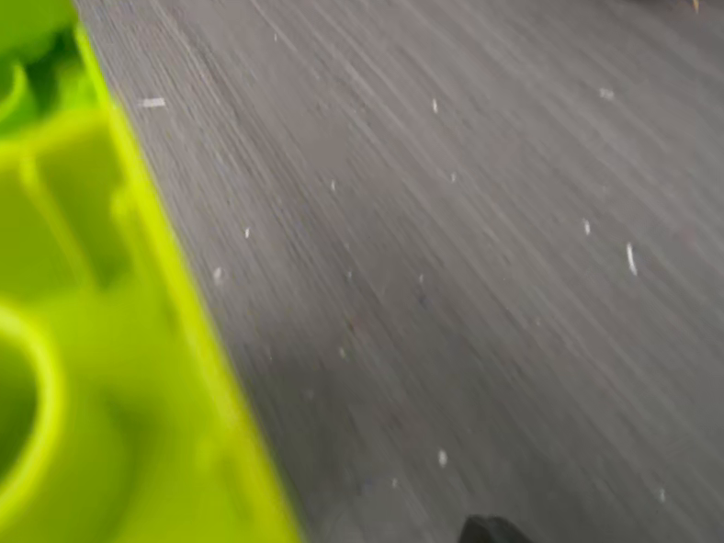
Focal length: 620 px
The spot at column 549, row 376 appears at a camera distance of 19.2 cm.
The camera is separated from the spot at column 458, row 400 by 18.7 cm.
Looking through the camera, the spot at column 630, row 71 is about 24.4 cm away.
